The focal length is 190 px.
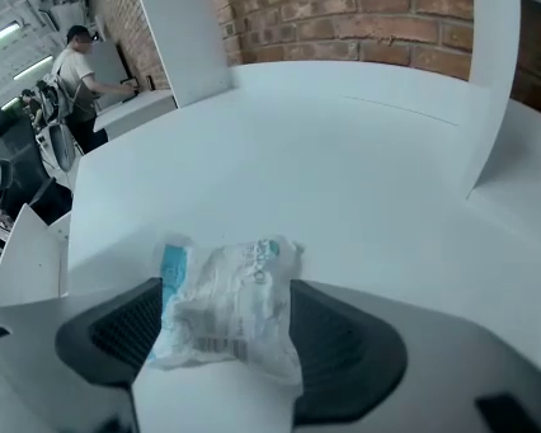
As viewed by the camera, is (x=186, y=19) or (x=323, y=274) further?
(x=186, y=19)

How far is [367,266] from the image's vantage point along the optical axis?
0.143m

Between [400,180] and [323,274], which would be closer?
[323,274]

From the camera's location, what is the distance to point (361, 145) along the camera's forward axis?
25.1 cm

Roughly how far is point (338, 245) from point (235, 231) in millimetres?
88

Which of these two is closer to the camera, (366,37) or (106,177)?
(106,177)

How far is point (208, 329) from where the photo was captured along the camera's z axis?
0.100 meters

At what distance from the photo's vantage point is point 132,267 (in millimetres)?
150

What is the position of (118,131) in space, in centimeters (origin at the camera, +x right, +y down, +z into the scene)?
(-84.7, -47.3, 79.4)

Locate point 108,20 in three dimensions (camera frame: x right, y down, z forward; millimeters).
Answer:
(-1802, -2343, 1029)

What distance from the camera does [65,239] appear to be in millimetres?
407

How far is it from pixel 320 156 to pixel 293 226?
0.116m

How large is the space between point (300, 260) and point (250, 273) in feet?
0.140

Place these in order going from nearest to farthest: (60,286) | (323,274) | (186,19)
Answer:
(323,274), (60,286), (186,19)

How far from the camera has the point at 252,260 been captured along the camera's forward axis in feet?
0.437

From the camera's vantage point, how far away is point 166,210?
199mm

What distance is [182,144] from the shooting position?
318 mm

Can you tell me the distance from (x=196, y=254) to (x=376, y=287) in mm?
132

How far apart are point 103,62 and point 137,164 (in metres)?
2.495

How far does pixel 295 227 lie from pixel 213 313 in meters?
0.097

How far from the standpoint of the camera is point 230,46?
56.9 cm

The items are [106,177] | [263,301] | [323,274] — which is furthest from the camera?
[106,177]

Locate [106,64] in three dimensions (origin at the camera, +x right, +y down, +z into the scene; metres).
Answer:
(-1.823, -1.757, 1.252)
